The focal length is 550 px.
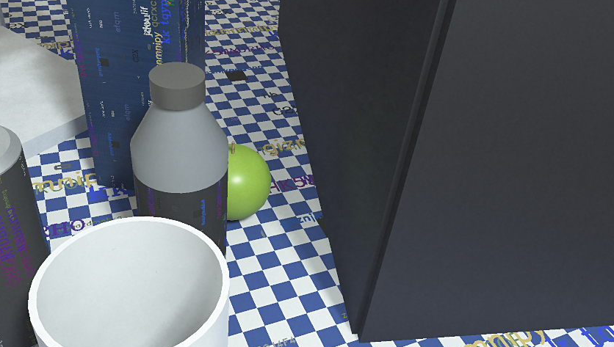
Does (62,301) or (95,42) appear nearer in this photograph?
(62,301)

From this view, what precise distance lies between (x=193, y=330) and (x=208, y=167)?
93 mm

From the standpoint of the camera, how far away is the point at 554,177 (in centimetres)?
28.7

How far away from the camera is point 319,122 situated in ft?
1.505

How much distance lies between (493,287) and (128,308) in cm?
21.6

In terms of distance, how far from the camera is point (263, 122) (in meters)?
0.545

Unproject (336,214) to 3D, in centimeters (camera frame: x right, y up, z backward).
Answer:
(2.2, -3.0, -40.1)

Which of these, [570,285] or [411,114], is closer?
[411,114]

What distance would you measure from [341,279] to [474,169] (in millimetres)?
150

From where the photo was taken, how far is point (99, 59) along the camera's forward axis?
376 mm

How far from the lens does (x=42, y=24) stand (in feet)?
2.151

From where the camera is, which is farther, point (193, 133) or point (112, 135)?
point (112, 135)

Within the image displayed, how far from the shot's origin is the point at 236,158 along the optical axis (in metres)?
0.406

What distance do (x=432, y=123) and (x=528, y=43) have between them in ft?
0.170

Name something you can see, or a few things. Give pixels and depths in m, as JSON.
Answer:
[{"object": "bottle", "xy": [181, 154], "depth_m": 0.307}]

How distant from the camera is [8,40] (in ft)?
1.912

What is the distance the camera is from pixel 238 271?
39.3 centimetres

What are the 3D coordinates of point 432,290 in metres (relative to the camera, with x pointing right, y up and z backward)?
(0.076, -0.071, -0.333)
